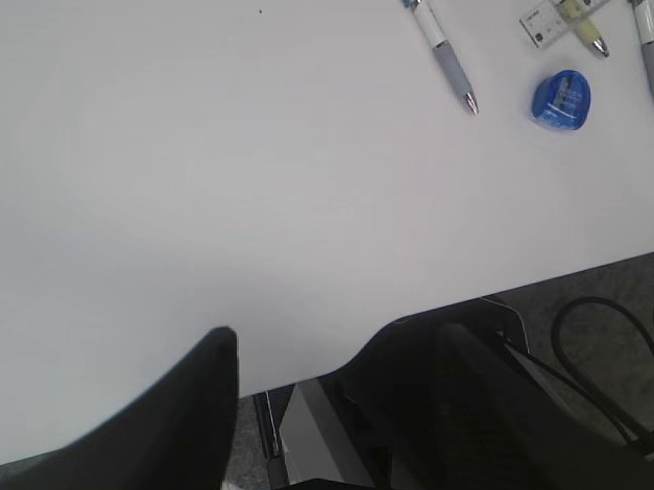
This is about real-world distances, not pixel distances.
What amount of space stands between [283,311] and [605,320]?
1195 millimetres

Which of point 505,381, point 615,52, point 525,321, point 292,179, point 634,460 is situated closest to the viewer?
point 634,460

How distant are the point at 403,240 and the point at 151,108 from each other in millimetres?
191

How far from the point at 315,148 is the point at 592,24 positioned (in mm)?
232

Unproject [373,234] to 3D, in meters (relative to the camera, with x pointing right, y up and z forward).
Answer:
(0.033, 0.008, 0.360)

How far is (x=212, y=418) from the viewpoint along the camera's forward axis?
99 millimetres

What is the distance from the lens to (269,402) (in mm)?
988

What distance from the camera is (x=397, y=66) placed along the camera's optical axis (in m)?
0.362

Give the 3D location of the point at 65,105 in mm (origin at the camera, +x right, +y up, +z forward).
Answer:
(-165, 88, 323)

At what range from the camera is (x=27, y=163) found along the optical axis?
0.320 m

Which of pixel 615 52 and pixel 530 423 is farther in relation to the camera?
pixel 615 52

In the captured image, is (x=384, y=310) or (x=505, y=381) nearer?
(x=505, y=381)

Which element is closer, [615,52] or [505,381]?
[505,381]

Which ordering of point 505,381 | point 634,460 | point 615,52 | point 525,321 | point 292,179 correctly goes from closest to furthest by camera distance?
point 634,460 → point 505,381 → point 292,179 → point 615,52 → point 525,321

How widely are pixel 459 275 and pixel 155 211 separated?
215mm

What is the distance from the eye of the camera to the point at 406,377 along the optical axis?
0.766 metres

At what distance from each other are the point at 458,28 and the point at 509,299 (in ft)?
3.215

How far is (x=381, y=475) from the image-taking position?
0.702 meters

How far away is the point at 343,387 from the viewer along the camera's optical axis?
0.848 m

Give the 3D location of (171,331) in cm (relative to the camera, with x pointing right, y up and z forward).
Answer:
(-10.1, -5.6, 33.6)

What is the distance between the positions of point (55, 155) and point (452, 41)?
0.918 feet

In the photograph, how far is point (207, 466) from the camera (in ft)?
0.318

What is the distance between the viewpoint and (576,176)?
387 millimetres
